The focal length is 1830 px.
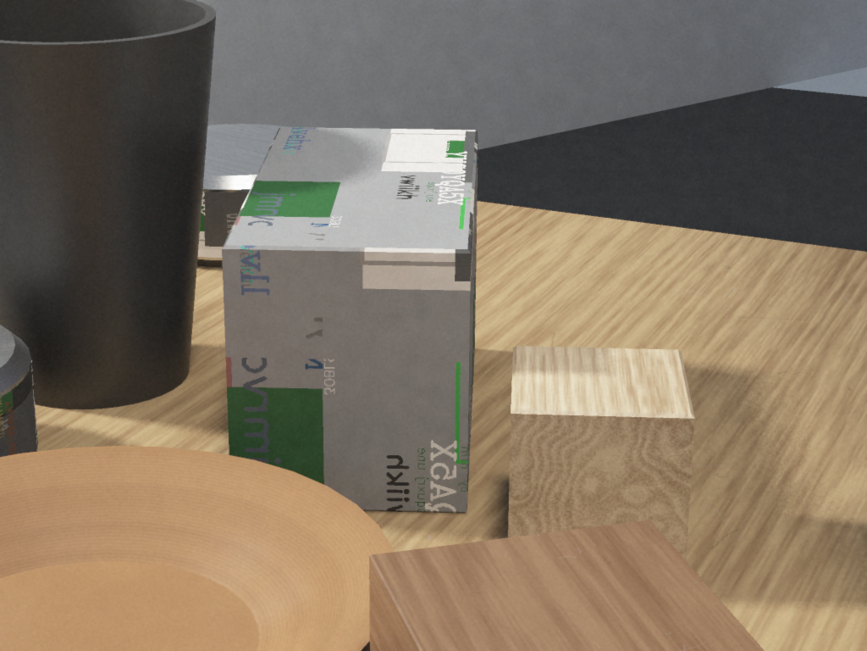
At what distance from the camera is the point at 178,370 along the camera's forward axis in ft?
1.858

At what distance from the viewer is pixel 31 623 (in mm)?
423

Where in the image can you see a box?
(357,314)

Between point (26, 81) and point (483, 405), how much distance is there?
16.5 centimetres

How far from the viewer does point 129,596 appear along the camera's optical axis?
0.435 meters

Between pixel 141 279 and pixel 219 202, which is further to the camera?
pixel 219 202

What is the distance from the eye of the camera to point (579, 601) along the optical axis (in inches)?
13.85

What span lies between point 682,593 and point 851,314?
30.0 centimetres

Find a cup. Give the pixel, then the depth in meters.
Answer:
(102, 191), 0.522 meters

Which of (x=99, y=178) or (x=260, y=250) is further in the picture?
(x=99, y=178)

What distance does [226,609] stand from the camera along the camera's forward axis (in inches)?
16.92

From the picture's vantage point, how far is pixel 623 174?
423.3cm

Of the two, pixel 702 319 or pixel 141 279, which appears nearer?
pixel 141 279

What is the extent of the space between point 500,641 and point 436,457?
14.6 cm

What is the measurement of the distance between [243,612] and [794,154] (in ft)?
13.476

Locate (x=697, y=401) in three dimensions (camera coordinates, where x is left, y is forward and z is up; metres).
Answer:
(-0.081, 0.560, -0.023)

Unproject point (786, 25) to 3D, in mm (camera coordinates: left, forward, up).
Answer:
(-971, 5042, 824)

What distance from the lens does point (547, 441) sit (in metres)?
0.443

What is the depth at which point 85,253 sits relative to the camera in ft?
1.735
